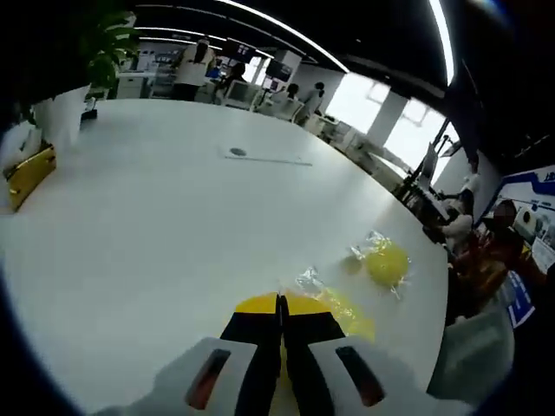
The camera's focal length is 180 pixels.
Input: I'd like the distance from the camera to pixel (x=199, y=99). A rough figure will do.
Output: around 221cm
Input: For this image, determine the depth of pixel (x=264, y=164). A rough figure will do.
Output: around 42cm
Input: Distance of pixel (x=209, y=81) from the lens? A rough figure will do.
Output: around 219cm
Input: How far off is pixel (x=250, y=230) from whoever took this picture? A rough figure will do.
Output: around 24cm
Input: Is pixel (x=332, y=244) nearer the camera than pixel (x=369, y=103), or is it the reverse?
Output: pixel (x=332, y=244)
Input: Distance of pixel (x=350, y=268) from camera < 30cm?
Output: yes
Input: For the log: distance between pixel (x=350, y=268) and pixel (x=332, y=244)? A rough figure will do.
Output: around 5cm
